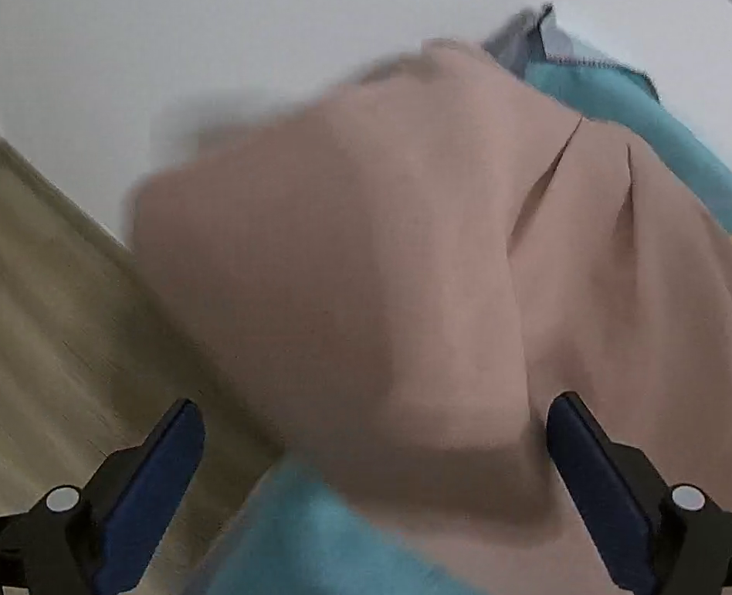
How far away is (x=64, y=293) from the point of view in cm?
83.3

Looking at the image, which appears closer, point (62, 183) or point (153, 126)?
point (153, 126)

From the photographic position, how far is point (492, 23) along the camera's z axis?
0.274 metres

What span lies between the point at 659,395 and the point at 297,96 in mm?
373

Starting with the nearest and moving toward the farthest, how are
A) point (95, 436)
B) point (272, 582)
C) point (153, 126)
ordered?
point (272, 582), point (153, 126), point (95, 436)

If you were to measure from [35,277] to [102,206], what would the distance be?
0.790 feet

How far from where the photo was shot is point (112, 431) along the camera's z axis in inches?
29.60

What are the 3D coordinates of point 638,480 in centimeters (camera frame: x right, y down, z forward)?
(5.1, 3.5, 7.5)

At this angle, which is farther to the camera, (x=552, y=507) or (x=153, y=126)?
(x=153, y=126)

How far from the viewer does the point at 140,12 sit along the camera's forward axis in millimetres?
400

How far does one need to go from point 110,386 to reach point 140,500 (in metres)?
0.839

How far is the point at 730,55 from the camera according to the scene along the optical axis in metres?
0.204

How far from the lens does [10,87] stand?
65.8 cm

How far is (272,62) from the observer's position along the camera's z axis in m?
0.383

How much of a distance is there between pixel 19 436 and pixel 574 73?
3.209 ft

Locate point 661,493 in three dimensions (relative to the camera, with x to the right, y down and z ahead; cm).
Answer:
(5.4, 3.7, 7.0)

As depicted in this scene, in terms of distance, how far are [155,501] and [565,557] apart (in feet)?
0.362

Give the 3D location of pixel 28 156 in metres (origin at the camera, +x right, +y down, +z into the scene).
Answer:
(-0.740, -0.297, 0.821)

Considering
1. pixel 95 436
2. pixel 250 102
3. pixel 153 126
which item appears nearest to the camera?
pixel 250 102

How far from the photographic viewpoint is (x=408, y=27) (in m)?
0.303

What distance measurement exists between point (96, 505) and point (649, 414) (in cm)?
15.3

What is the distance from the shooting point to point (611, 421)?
0.131m

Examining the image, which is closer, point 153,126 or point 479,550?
point 479,550
